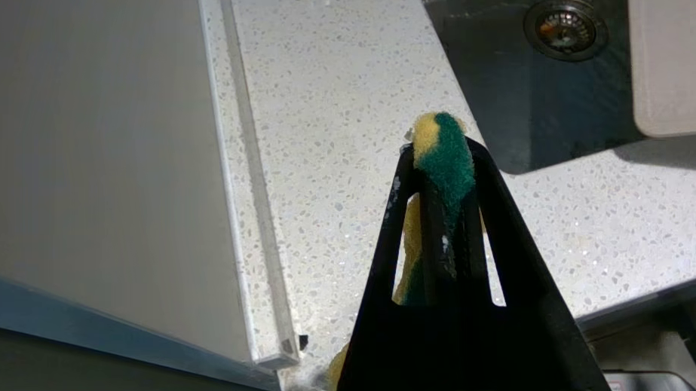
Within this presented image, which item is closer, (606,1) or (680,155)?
(680,155)

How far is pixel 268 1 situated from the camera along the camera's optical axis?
1.391ft

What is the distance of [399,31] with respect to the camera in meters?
0.394

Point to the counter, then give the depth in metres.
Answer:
(339, 85), 0.376 metres

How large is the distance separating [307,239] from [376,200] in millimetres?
52

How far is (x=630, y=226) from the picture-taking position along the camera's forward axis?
30.0 cm

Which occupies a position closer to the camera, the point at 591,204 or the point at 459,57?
the point at 591,204

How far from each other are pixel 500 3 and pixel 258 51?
0.439m

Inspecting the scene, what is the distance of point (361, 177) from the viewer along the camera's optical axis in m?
0.339

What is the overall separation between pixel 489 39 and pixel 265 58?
388 mm

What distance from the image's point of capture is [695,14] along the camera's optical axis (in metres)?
0.280

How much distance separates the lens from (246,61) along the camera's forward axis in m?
0.397

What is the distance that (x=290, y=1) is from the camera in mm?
421

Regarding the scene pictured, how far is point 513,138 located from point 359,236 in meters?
0.349

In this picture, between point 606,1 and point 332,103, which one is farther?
point 606,1

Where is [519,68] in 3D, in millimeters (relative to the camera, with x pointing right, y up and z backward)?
(232, 171, -636)

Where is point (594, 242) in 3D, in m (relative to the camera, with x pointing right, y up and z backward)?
(0.157, -0.030, -0.298)

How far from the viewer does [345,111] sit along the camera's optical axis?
1.197 ft
